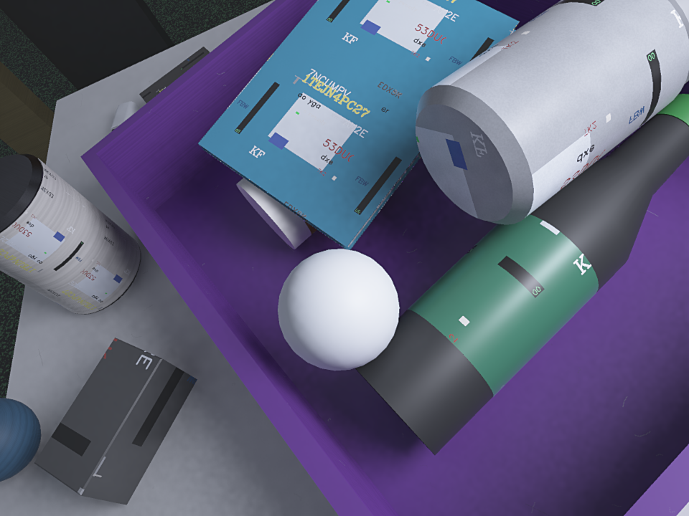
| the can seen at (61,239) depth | 35.2 centimeters |
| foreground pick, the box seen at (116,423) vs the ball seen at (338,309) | The ball |
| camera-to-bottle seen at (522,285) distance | 24.6 centimeters |
